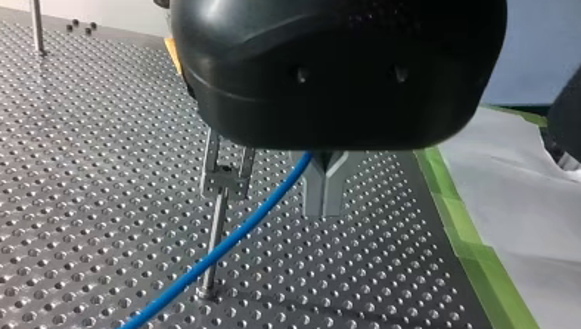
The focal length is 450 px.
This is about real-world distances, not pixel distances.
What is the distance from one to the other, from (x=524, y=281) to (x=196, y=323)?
33.6cm

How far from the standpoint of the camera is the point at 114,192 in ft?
1.44

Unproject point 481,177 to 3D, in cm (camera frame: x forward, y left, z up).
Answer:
(63.4, -26.9, -1.9)

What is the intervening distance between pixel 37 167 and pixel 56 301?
173 mm

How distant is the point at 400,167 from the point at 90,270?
1.314 ft

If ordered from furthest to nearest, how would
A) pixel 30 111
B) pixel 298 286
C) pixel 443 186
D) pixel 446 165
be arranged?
pixel 446 165, pixel 443 186, pixel 30 111, pixel 298 286

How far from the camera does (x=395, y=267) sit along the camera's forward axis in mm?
434

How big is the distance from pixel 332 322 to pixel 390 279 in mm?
83

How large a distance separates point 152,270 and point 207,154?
0.14 m

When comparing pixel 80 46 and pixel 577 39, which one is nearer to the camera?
pixel 80 46

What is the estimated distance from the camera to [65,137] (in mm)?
495

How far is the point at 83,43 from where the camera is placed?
714 mm

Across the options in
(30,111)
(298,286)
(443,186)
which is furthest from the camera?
(443,186)

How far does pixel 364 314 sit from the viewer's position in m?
0.38

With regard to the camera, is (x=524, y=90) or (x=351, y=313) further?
(x=524, y=90)

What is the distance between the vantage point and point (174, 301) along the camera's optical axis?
347 mm

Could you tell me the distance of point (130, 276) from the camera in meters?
0.36

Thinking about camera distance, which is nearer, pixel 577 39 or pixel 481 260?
pixel 481 260

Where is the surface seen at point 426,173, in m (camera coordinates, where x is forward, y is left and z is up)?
(0.604, -0.184, -0.012)

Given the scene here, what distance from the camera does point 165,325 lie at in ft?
1.07

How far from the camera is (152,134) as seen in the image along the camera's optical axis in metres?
0.54

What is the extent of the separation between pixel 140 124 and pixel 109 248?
0.21m

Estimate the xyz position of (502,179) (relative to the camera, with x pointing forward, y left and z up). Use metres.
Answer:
(0.646, -0.304, -0.021)
